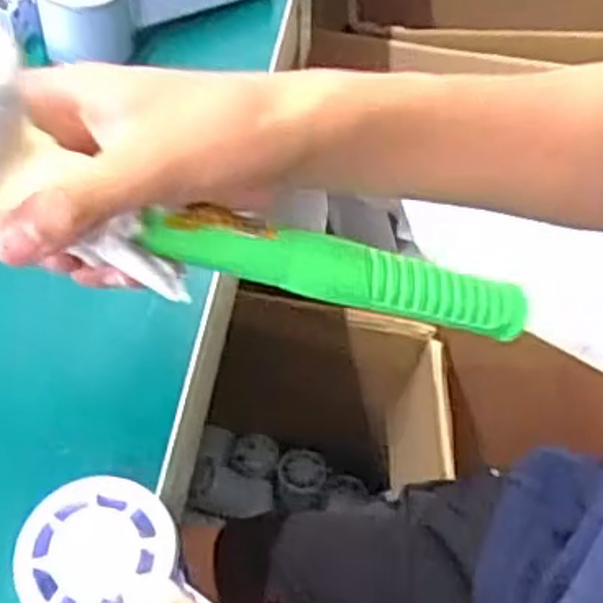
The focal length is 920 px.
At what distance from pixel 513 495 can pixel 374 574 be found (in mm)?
99

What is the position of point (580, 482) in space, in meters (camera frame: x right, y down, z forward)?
(0.165, 0.106, 0.553)

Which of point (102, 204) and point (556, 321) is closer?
point (102, 204)

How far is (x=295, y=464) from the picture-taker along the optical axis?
3.577 feet

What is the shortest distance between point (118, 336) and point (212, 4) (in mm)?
237

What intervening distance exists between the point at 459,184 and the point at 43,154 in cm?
17.7

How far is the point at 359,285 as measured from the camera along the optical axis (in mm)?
421

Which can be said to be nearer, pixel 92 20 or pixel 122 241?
pixel 122 241

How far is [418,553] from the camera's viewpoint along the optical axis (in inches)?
22.79

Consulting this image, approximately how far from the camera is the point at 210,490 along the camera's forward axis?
1047mm

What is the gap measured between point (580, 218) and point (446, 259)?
292 millimetres

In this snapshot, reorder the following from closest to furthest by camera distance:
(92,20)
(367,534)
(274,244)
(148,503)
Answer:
(148,503), (274,244), (92,20), (367,534)

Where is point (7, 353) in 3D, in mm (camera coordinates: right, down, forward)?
(-141, 25, 444)

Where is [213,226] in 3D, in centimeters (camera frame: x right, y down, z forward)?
(-3.6, -3.0, 37.4)

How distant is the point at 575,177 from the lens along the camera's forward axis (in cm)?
41.0

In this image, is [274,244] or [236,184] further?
[274,244]

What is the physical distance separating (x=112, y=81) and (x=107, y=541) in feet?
0.56

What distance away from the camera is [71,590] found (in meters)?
0.34

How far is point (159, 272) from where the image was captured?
14.15 inches

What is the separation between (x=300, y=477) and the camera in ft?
3.56

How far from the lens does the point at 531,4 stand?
152.5 cm

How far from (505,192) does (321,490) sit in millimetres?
719

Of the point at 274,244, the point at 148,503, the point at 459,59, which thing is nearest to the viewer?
the point at 148,503
